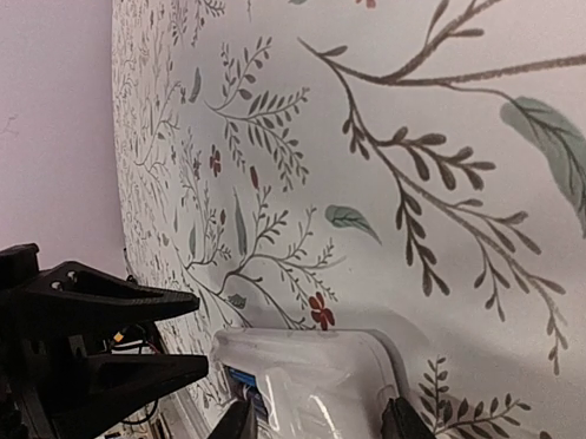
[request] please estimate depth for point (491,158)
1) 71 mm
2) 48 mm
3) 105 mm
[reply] 1
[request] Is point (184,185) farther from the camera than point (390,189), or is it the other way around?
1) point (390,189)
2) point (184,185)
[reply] 2
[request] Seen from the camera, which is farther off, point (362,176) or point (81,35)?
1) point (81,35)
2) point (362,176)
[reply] 1
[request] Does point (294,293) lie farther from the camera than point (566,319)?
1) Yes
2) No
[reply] 1
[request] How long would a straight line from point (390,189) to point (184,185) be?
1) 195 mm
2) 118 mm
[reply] 1
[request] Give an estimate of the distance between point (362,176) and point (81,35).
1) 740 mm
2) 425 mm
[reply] 1
